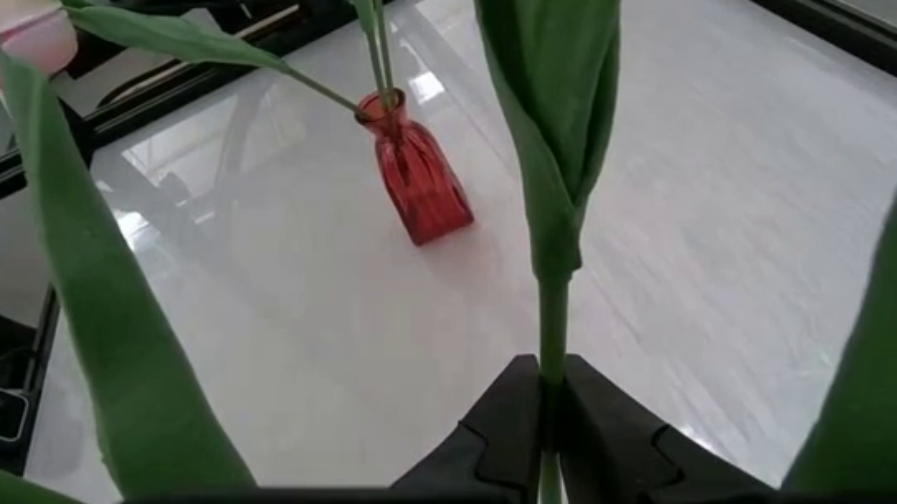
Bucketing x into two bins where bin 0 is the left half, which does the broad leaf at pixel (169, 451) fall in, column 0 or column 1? Column 0.
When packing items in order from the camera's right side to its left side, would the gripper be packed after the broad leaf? No.
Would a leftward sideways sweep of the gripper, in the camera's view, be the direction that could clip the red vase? Yes.
